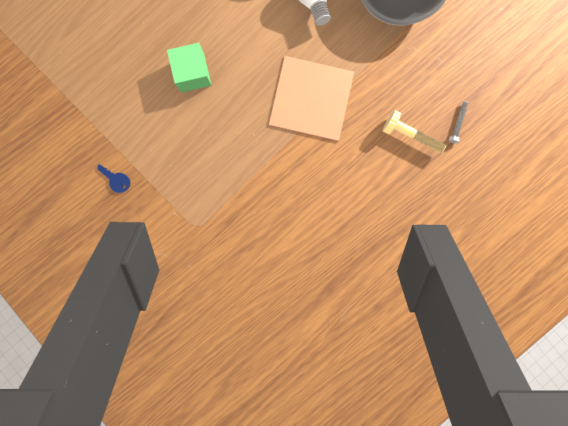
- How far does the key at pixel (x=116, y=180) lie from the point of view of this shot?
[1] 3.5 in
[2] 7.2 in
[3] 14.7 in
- [3]
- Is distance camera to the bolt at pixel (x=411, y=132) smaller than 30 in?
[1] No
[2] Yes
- [2]
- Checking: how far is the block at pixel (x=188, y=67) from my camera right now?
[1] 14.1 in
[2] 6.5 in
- [1]
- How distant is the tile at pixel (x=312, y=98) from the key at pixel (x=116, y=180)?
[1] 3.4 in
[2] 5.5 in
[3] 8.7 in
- [3]
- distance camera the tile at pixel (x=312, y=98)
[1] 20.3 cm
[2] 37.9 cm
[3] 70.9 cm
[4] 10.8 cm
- [2]
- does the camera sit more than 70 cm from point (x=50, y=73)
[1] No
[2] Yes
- [1]
